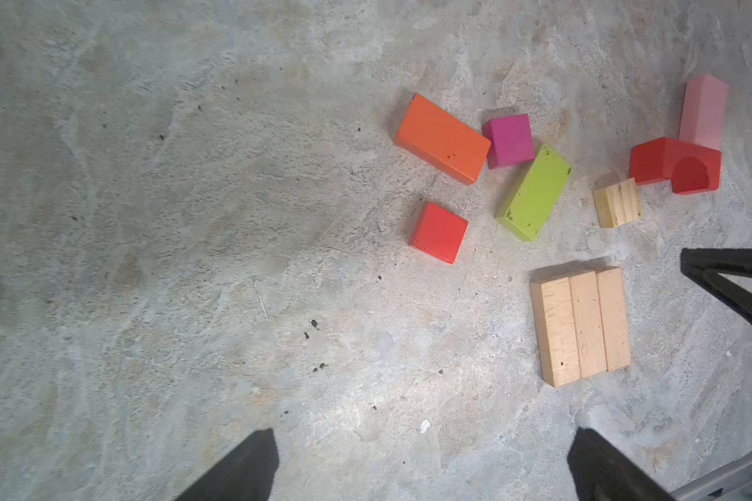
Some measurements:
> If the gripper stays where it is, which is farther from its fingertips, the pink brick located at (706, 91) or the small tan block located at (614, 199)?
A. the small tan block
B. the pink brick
B. the pink brick
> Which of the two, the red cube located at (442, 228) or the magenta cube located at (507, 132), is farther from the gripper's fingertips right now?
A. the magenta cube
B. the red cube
A. the magenta cube
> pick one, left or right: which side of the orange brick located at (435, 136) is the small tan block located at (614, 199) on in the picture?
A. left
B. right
B. right
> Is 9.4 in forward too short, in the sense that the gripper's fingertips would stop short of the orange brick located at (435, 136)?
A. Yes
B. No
B. No
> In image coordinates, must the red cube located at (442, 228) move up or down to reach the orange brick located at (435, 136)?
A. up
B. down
A. up
